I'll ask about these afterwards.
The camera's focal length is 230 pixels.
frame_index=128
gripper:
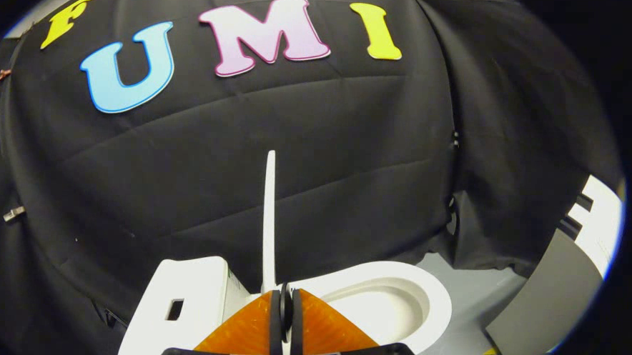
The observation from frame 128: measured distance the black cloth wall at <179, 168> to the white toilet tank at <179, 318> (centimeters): 46.2
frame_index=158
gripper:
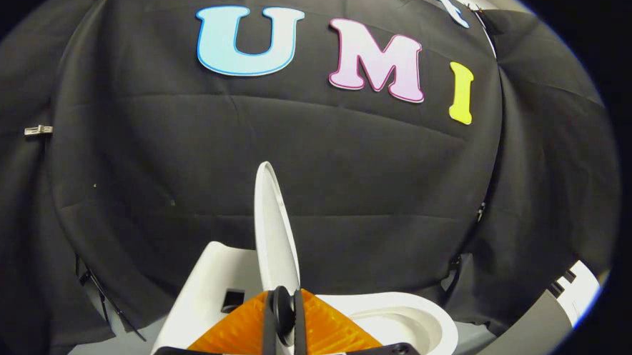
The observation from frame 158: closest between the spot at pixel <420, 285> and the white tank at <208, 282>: white tank at <208, 282>
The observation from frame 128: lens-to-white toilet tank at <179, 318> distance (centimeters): 28.6
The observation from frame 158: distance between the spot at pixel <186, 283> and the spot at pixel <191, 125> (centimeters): 47.0
